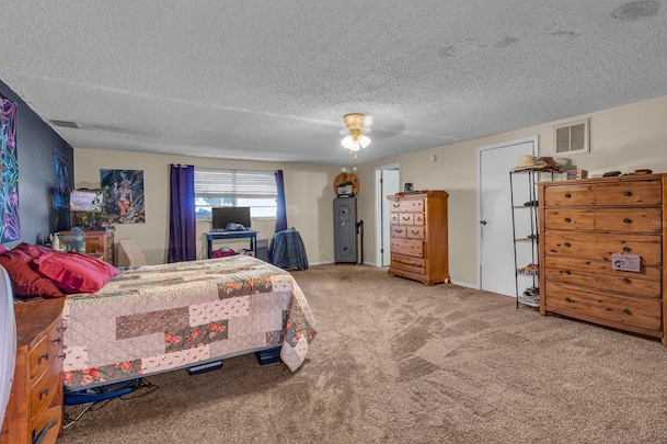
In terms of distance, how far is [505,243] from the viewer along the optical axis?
4547 millimetres

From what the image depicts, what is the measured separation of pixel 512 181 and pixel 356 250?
358 centimetres

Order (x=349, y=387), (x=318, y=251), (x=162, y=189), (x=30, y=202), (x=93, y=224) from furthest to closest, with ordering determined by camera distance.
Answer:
(x=318, y=251)
(x=162, y=189)
(x=93, y=224)
(x=30, y=202)
(x=349, y=387)

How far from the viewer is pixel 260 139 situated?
472 cm

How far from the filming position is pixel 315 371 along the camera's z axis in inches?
98.6

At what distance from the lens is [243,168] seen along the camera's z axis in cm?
657

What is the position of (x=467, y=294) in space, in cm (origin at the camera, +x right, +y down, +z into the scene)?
(182, 98, 462)

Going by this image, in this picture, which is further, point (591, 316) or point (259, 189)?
point (259, 189)

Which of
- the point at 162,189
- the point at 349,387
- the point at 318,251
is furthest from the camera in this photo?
the point at 318,251

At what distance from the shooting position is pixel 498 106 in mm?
3344

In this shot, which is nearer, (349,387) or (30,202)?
(349,387)

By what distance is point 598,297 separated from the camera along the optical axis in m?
3.19

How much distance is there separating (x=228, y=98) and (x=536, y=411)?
318 cm

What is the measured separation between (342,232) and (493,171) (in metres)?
3.39

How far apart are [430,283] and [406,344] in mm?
2341

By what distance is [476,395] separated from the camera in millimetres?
2127

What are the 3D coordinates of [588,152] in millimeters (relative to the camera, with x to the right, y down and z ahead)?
(2761, -746, 3659)

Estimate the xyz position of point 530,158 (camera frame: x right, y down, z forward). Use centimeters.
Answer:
(217, -70, 374)

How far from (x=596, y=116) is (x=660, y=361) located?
2425 mm

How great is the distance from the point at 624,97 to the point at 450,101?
1.59 m

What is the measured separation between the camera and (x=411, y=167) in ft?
19.8

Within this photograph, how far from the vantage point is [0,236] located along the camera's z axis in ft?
7.85

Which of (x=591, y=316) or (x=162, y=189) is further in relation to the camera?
(x=162, y=189)
